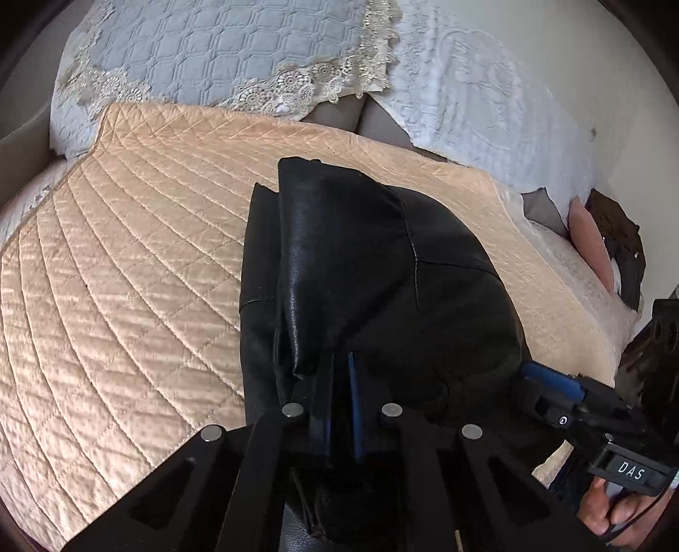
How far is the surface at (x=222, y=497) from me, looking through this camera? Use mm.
50 millimeters
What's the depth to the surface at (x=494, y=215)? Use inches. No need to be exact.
19 inches
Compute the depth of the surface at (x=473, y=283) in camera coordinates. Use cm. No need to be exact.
16 centimeters
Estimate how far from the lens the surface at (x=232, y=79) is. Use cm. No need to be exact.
32 centimeters
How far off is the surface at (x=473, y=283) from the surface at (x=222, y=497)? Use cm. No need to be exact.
18 centimeters
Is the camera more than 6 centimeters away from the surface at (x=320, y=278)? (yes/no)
Yes
